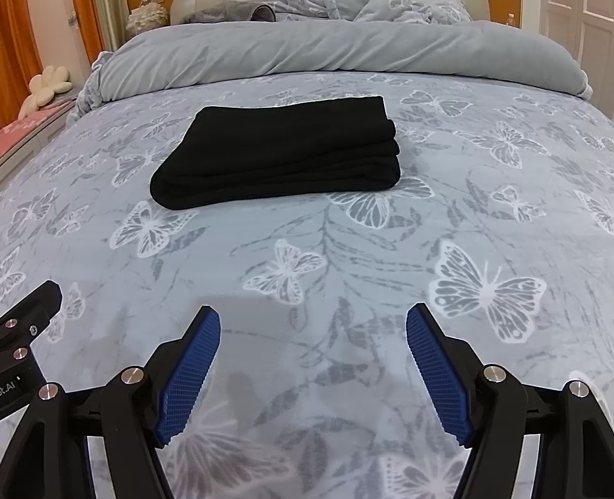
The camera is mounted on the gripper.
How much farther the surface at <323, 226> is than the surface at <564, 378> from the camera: 15.1 centimeters.
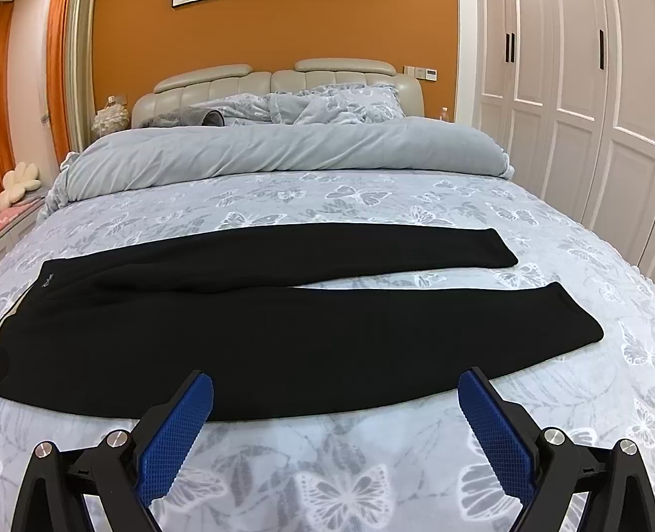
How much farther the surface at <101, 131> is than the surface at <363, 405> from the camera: 131.8 centimeters.
